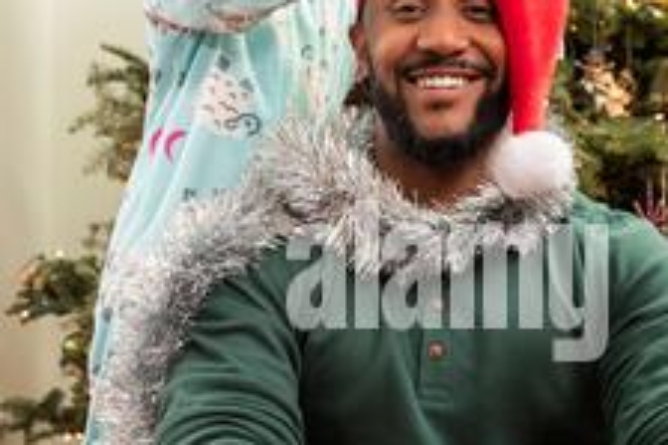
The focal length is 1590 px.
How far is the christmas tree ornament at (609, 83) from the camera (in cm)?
320.9
